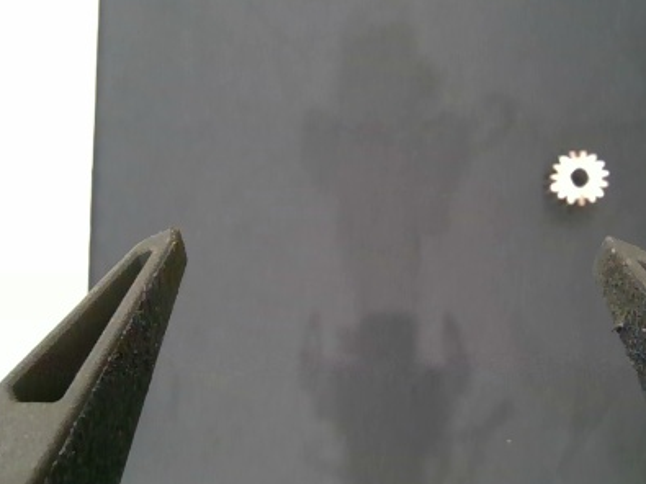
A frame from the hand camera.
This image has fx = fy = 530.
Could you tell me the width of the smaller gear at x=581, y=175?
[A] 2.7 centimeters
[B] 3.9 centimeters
B
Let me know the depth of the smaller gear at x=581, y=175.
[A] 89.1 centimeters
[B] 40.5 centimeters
B
